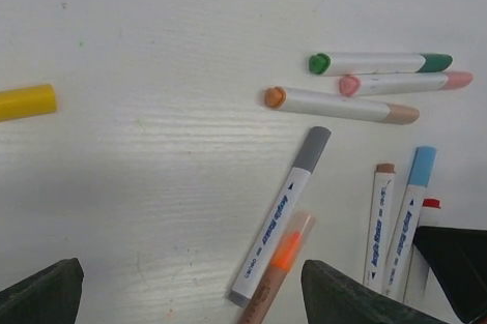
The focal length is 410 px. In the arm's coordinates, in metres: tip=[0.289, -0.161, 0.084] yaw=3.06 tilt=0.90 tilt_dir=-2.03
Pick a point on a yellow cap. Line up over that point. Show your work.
Yellow cap: pixel (34, 100)
Going straight down, the gripper lands at: (137, 244)
Offset right in the image ≈ -0.050 m
Offset up in the image ≈ 0.069 m
Image right, in the arm's axes = (cos(yaw), sin(yaw)) = (cos(3.06), sin(3.06)) = (-0.997, 0.082)
Image up, in the arm's axes = (-sin(yaw), cos(yaw)) = (-0.082, -0.997)
Move = offset right × image right + offset up × image up = -0.050 × (-0.997, 0.082) + 0.069 × (-0.082, -0.997) = (0.044, -0.073) m
Goal = tip + move = (0.289, -0.161) + (0.044, -0.073) = (0.333, -0.234) m
Distance to move = √(0.044² + (-0.073)²) = 0.085 m
Lined up already (within 0.02 m)? 0.085 ≥ 0.02, so no
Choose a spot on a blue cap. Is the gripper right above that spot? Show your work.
Blue cap: pixel (424, 159)
Going straight down, the gripper lands at: (137, 244)
Offset right in the image ≈ 0.214 m
Offset up in the image ≈ 0.050 m
Image right, in the arm's axes = (cos(yaw), sin(yaw)) = (cos(3.06), sin(3.06)) = (-0.997, 0.082)
Image up, in the arm's axes = (-sin(yaw), cos(yaw)) = (-0.082, -0.997)
Move = offset right × image right + offset up × image up = 0.214 × (-0.997, 0.082) + 0.050 × (-0.082, -0.997) = (-0.217, -0.032) m
Goal = tip + move = (0.289, -0.161) + (-0.217, -0.032) = (0.072, -0.193) m
Distance to move = √((-0.217)² + (-0.032)²) = 0.219 m
Lined up (within 0.02 m)? 0.219 ≥ 0.02, so no
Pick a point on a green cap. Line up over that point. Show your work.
Green cap: pixel (320, 61)
Going straight down, the gripper lands at: (137, 244)
Offset right in the image ≈ 0.111 m
Offset up in the image ≈ 0.105 m
Image right, in the arm's axes = (cos(yaw), sin(yaw)) = (cos(3.06), sin(3.06)) = (-0.997, 0.082)
Image up, in the arm's axes = (-sin(yaw), cos(yaw)) = (-0.082, -0.997)
Move = offset right × image right + offset up × image up = 0.111 × (-0.997, 0.082) + 0.105 × (-0.082, -0.997) = (-0.119, -0.096) m
Goal = tip + move = (0.289, -0.161) + (-0.119, -0.096) = (0.170, -0.257) m
Distance to move = √((-0.119)² + (-0.096)²) = 0.153 m
Lined up already (within 0.02 m)? 0.153 ≥ 0.02, so no
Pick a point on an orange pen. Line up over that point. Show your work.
Orange pen: pixel (297, 232)
Going straight down, the gripper lands at: (137, 244)
Offset right in the image ≈ 0.101 m
Offset up in the image ≈ 0.001 m
Image right, in the arm's axes = (cos(yaw), sin(yaw)) = (cos(3.06), sin(3.06)) = (-0.997, 0.082)
Image up, in the arm's axes = (-sin(yaw), cos(yaw)) = (-0.082, -0.997)
Move = offset right × image right + offset up × image up = 0.101 × (-0.997, 0.082) + 0.001 × (-0.082, -0.997) = (-0.101, 0.007) m
Goal = tip + move = (0.289, -0.161) + (-0.101, 0.007) = (0.188, -0.154) m
Distance to move = √((-0.101)² + 0.007²) = 0.101 m
Lined up already (within 0.02 m)? 0.101 ≥ 0.02, so no
